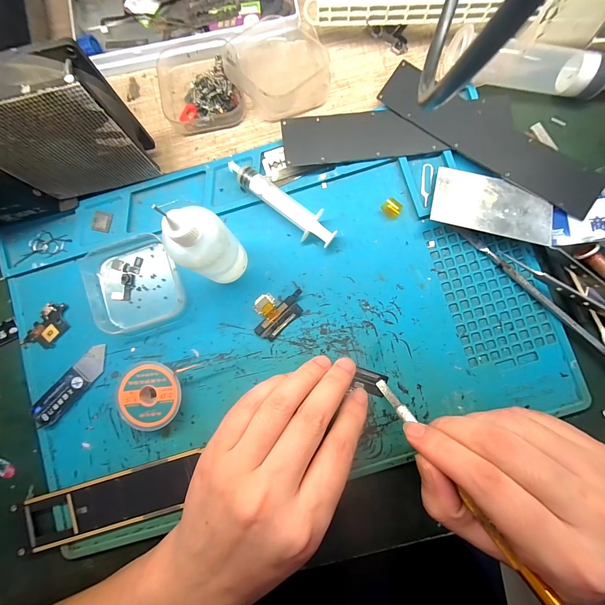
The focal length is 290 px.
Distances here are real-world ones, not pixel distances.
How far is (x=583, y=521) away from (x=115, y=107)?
1.025ft

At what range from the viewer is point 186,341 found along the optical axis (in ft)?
0.698

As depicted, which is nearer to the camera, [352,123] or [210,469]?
[210,469]

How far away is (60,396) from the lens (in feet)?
0.685

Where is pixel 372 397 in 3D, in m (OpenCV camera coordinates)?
(0.050, 0.067, 0.205)

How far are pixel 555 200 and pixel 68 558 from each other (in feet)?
1.379

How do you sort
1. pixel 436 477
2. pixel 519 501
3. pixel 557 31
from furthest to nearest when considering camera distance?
pixel 557 31, pixel 436 477, pixel 519 501

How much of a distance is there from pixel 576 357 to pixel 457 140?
6.81 inches

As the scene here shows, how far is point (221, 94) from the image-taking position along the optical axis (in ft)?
0.708

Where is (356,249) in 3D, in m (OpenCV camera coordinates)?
(0.040, -0.039, 0.214)

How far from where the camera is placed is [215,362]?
21.2cm

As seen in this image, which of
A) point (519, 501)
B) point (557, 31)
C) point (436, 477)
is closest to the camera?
point (519, 501)

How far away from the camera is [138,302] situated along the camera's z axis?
0.708ft

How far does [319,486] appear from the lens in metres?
0.149

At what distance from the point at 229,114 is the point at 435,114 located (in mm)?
154

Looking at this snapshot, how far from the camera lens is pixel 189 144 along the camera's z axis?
229 millimetres

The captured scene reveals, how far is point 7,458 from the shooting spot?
215mm

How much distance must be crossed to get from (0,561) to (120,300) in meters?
0.202

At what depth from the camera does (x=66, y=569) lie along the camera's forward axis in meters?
0.205

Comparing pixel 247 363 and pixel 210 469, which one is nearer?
pixel 210 469

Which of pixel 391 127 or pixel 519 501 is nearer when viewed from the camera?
pixel 519 501

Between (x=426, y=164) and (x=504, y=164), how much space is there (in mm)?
52

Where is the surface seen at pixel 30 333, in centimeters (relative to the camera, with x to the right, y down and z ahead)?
(-20.2, 2.3, 21.6)
